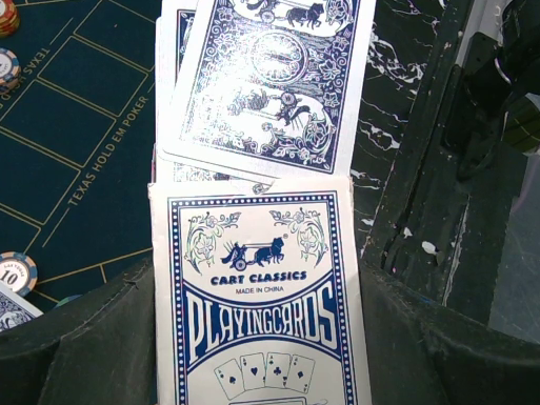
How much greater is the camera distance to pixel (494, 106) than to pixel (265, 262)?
376 millimeters.
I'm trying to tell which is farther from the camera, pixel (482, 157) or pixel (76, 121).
Pixel (482, 157).
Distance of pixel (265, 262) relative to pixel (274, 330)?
21 millimeters.
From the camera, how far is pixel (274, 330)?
124 millimeters.
